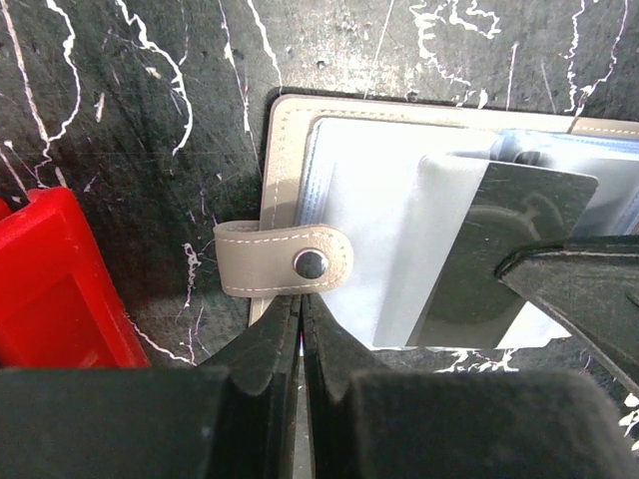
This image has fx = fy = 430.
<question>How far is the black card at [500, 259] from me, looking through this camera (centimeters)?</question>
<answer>15.5 centimeters</answer>
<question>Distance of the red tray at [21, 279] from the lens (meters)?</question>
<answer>0.082 meters</answer>
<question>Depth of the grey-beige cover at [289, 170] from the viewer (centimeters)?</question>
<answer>12.6 centimeters</answer>
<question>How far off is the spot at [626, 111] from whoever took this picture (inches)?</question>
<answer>5.9 inches</answer>
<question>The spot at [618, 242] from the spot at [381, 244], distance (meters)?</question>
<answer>0.075 meters</answer>
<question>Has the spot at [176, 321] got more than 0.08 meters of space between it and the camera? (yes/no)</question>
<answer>yes</answer>
